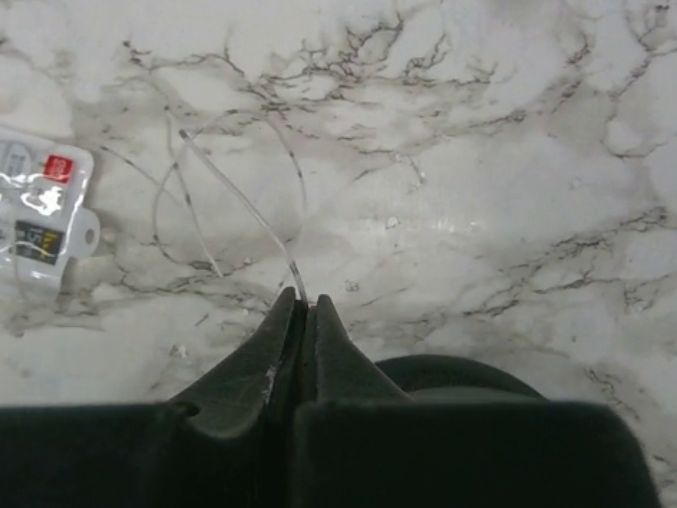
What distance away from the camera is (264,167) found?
30.0cm

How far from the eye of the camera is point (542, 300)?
1.014 feet

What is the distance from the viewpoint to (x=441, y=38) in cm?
30.2

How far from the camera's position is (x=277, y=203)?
0.301 meters

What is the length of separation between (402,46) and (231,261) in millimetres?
148

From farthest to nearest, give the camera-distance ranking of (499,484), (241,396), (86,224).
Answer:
(86,224), (241,396), (499,484)

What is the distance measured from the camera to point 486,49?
11.93 inches

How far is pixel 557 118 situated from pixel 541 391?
5.90 inches

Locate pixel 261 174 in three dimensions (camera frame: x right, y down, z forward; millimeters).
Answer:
(-41, -43, 300)

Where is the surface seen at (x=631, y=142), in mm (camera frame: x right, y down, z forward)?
(162, -62, 308)

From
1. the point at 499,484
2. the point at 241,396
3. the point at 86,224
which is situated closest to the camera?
the point at 499,484

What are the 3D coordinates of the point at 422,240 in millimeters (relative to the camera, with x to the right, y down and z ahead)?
(45, -8, 305)

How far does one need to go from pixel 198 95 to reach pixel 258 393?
0.245 metres

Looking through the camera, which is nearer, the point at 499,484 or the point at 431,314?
the point at 499,484

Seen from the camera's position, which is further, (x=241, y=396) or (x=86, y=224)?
(x=86, y=224)

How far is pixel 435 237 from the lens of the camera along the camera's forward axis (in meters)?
0.305

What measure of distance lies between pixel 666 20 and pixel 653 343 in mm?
180

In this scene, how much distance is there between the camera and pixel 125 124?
295 millimetres

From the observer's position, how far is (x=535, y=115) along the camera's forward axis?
305mm

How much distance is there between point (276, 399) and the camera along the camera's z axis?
82 mm

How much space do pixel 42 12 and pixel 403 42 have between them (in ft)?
0.636

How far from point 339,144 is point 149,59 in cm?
11.1
